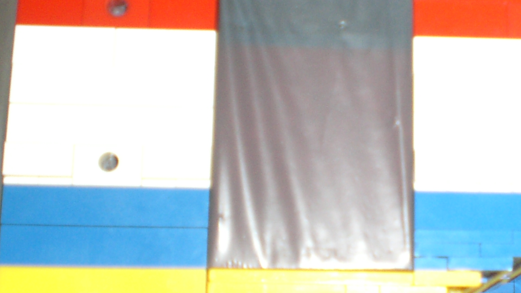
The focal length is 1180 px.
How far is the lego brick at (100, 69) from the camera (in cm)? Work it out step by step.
Edge pixels: (12, 64), (215, 66)
Real size ≈ 4.9 cm
Size in the image = √((215 − 12)² + (66 − 64)²) = 203 px
Depth = focal length × real size / size in the image = 1180 × 4.9 / 203 = 28.5 cm
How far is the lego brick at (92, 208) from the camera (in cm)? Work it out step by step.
Edge pixels: (2, 204), (208, 208)
Real size ≈ 4.9 cm
Size in the image = √((208 − 2)² + (208 − 204)²) = 206 px
Depth = focal length × real size / size in the image = 1180 × 4.9 / 206 = 28.1 cm
